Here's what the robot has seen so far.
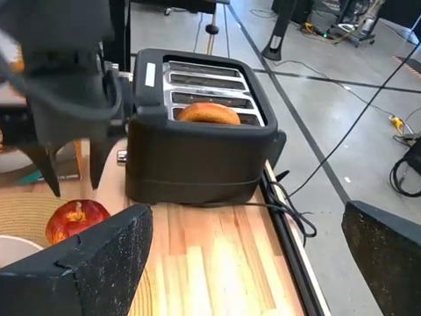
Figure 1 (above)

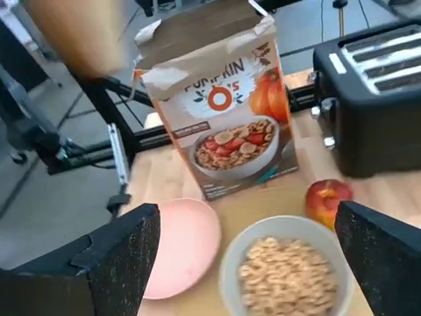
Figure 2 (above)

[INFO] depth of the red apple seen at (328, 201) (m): 0.40
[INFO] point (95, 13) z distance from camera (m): 0.53
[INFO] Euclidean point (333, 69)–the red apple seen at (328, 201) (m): 0.24
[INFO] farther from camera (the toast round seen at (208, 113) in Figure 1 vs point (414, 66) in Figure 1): point (414, 66) in Figure 1
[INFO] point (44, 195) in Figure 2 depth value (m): 2.26
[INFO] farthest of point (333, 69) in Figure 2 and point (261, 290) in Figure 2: point (333, 69) in Figure 2
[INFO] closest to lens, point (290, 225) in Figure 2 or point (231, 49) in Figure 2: point (231, 49) in Figure 2
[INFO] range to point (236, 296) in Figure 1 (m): 0.40
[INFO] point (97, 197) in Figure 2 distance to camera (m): 2.03
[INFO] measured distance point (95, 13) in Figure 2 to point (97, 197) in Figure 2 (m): 1.70
